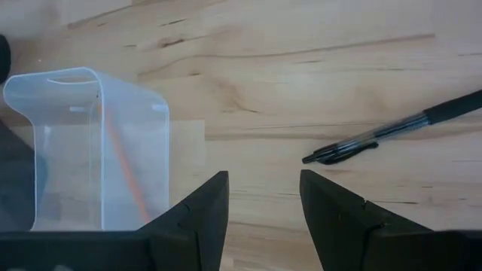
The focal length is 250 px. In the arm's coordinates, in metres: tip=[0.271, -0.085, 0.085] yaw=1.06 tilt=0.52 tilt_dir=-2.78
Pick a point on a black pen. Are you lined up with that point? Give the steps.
Black pen: at (334, 153)
Where the gripper would land: (304, 155)
Gap right in the picture ≈ 0.023 m
Gap up in the picture ≈ 0.002 m
Picture right, in the arm's axes = (cos(yaw), sin(yaw)) = (cos(1.06), sin(1.06)) = (0.489, 0.872)
Picture up, in the arm's axes = (-sin(yaw), cos(yaw)) = (-0.872, 0.489)
Move = gap right * picture right + gap up * picture up = 0.023 * (0.489, 0.872) + 0.002 * (-0.872, 0.489) = (0.010, 0.021) m
New position = tip + move = (0.271, -0.085) + (0.010, 0.021) = (0.281, -0.064) m
Length of the move = sqrt(0.010^2 + 0.021^2) = 0.023 m
Lined up (within 0.02 m)? 0.023 >= 0.02, so no
